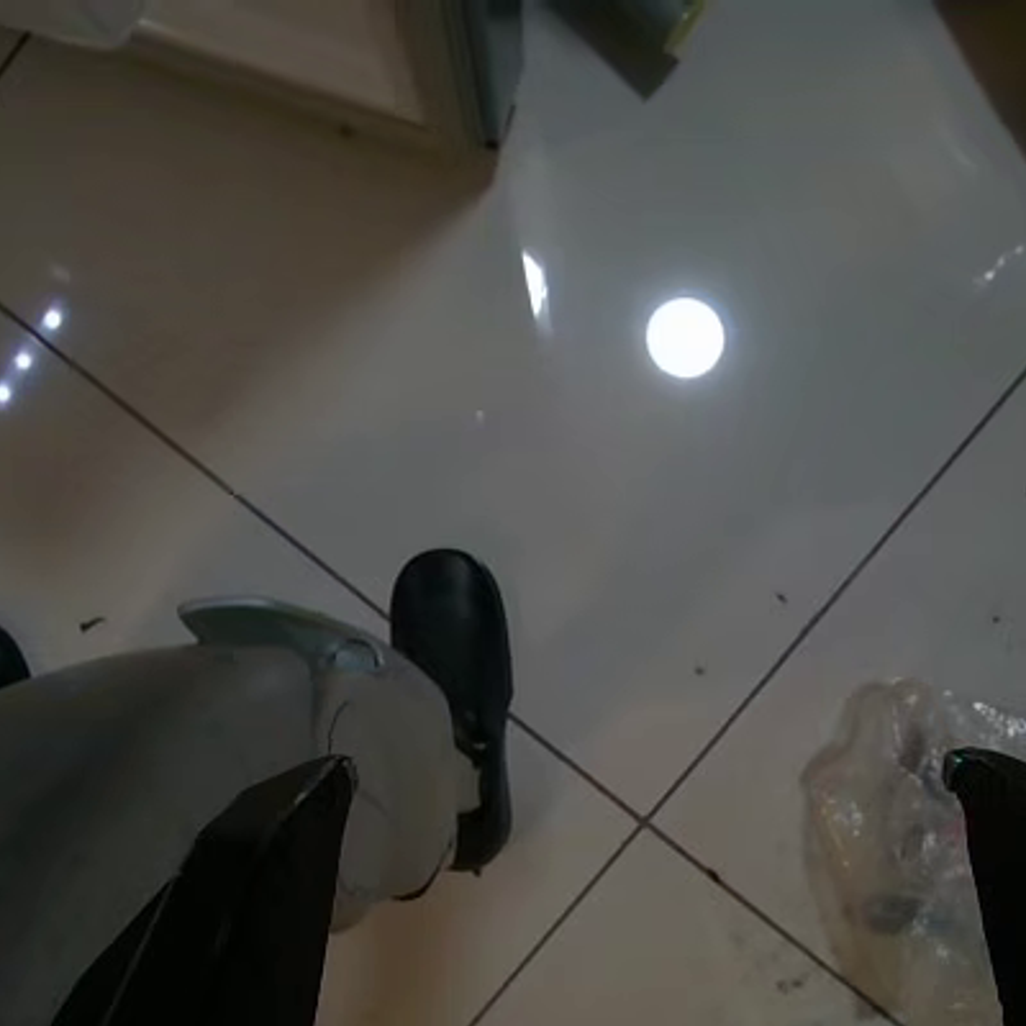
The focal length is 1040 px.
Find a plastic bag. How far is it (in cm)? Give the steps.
Location: (891, 873)
Opposite edges: (875, 998), (956, 698)
Size in the image = √((956 - 875)² + (998 - 698)²) = 311 px
Real size ≈ 19.1 cm
Distance from the camera = focal length × real size / size in the image = 1040 × 19.1 / 311 = 63.9 cm
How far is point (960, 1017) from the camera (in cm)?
57.4
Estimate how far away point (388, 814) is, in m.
0.315
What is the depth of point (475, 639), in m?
0.596
